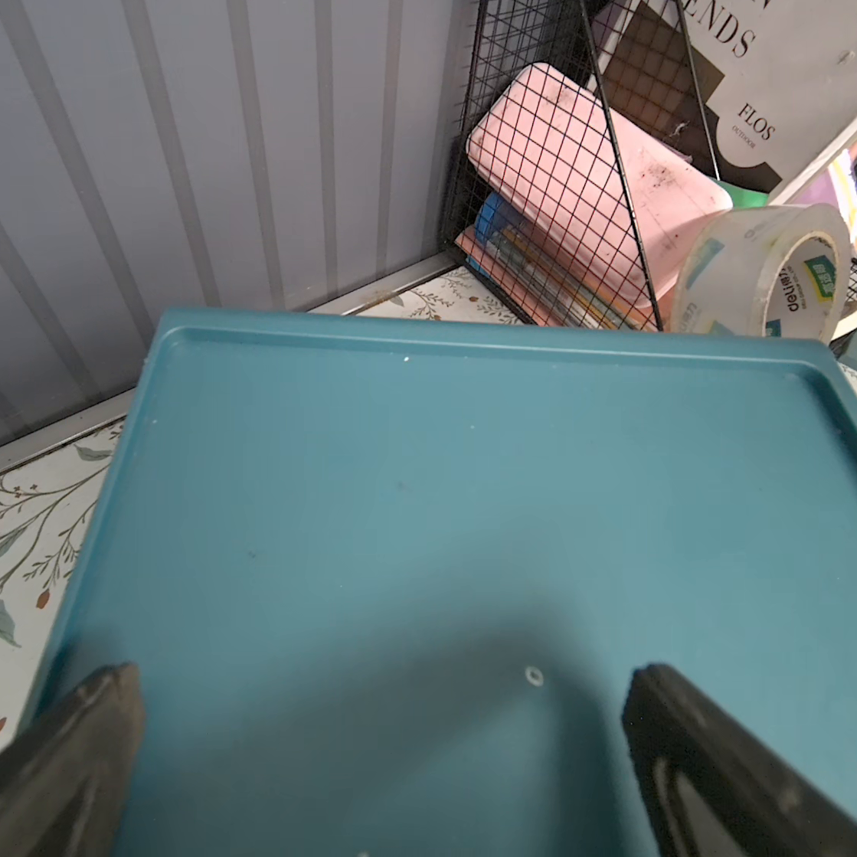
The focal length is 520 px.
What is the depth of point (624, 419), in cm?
14.3
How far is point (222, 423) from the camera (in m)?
0.14
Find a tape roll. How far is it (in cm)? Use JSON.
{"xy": [768, 258], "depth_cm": 29.6}
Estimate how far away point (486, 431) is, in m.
0.14
